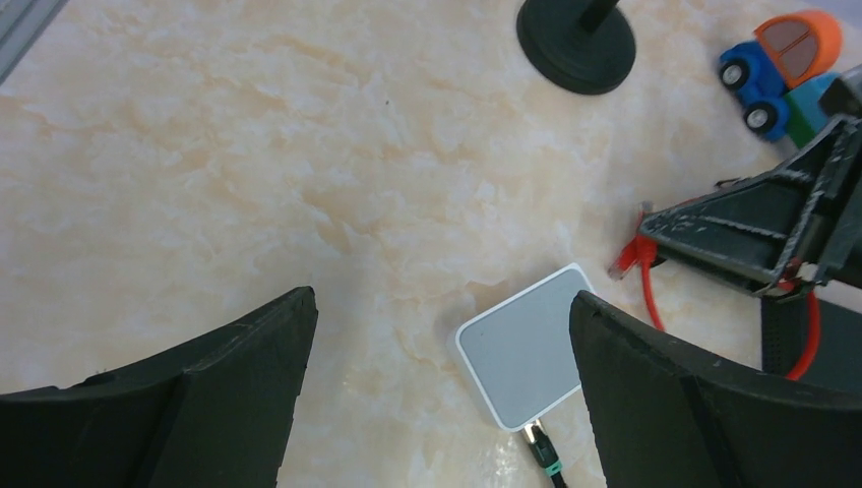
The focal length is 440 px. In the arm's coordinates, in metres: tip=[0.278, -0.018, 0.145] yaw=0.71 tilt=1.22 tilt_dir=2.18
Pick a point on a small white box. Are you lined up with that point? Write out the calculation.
Small white box: pixel (510, 346)
Where the gripper would land if it went straight down: (382, 344)
Offset right in the image ≈ 0.074 m
Offset up in the image ≈ -0.002 m
Image right, in the arm's axes = (cos(yaw), sin(yaw)) = (cos(0.71), sin(0.71)) = (0.758, 0.652)
Image up, in the arm's axes = (-sin(yaw), cos(yaw)) = (-0.652, 0.758)
Move = offset right * image right + offset up * image up = 0.074 * (0.758, 0.652) + (-0.002) * (-0.652, 0.758) = (0.057, 0.047) m
Target = tip + move = (0.278, -0.018) + (0.057, 0.047) = (0.335, 0.029) m
Length of the move = sqrt(0.057^2 + 0.047^2) = 0.074 m
Lined up (within 0.02 m)? 0.074 >= 0.02, so no
